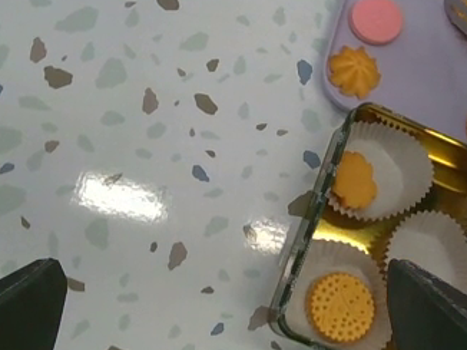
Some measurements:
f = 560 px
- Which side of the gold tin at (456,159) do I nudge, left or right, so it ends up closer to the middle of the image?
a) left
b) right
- b
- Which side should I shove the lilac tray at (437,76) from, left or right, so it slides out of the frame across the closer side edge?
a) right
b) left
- b
